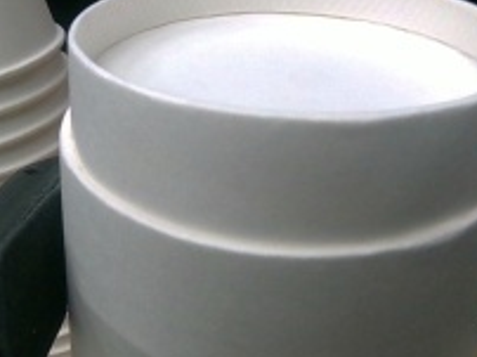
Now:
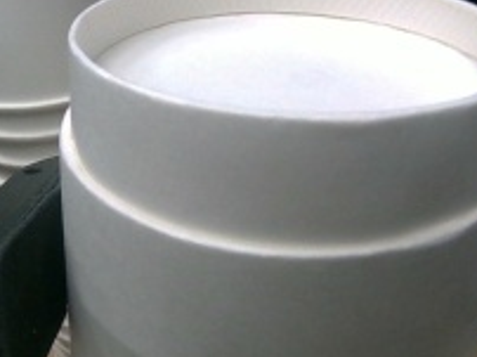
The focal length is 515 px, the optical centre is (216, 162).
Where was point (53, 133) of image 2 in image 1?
out of view
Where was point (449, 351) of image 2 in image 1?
on the gripper
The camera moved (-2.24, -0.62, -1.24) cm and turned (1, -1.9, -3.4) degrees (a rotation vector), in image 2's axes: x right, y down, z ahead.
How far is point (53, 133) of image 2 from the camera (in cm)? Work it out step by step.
Same point in image 1: out of view, so can't triangulate
Estimated depth ≈ 21.6 cm
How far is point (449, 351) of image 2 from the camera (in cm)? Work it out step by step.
Same point in image 1: it moves with the camera, so can't triangulate
Estimated depth ≈ 6.5 cm
